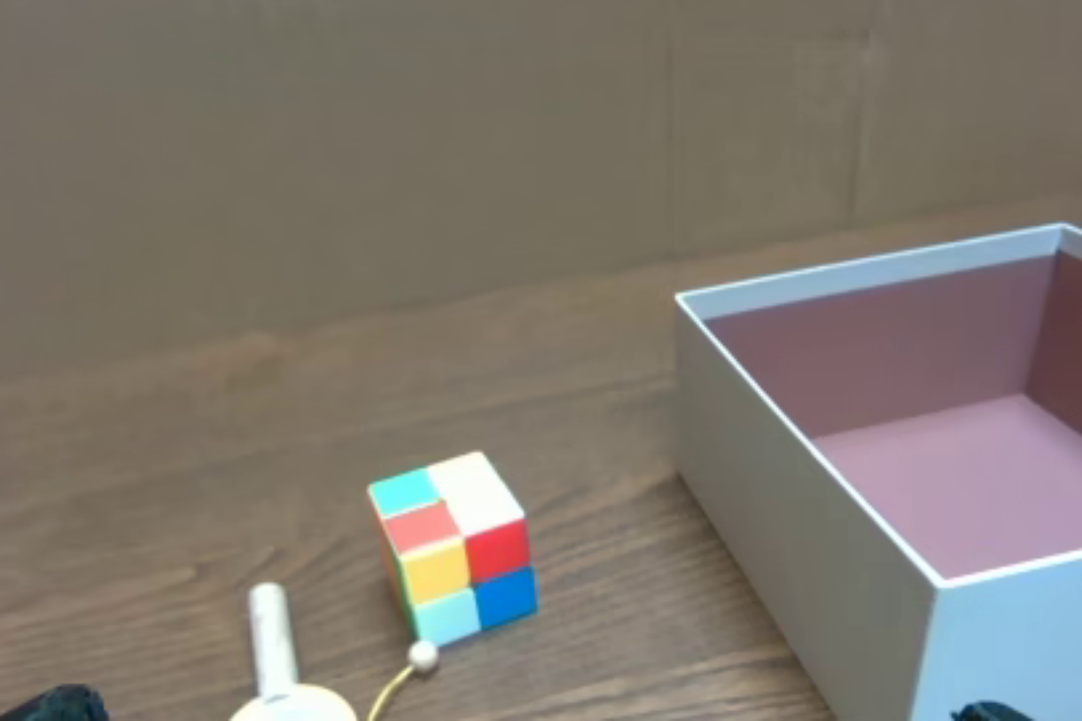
A grasp on the colour cube requires a jaw opening of about 50 millimeters.
By my estimate, the colour cube is 324 millimeters from the camera.
